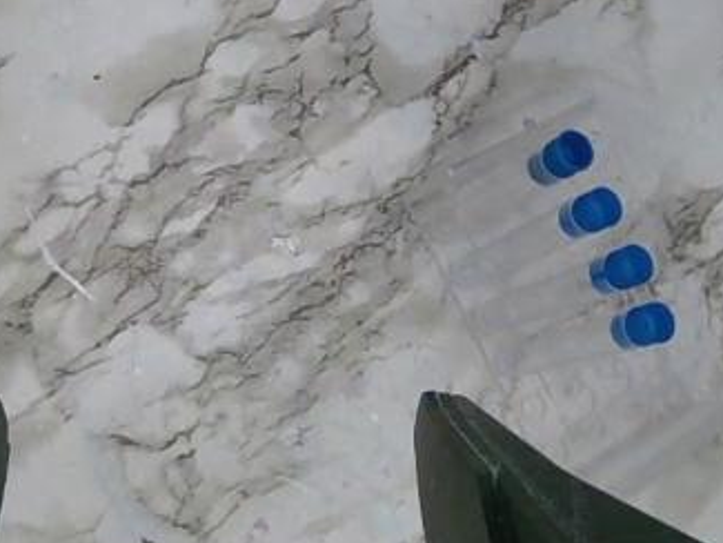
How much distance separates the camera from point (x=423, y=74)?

38.7 cm

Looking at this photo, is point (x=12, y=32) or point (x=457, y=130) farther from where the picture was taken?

point (x=457, y=130)

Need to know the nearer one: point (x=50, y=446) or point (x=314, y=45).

point (x=50, y=446)

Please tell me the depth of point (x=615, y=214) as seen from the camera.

29.9 cm

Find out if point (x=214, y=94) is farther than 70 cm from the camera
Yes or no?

no

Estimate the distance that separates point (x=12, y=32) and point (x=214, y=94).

7.4 cm

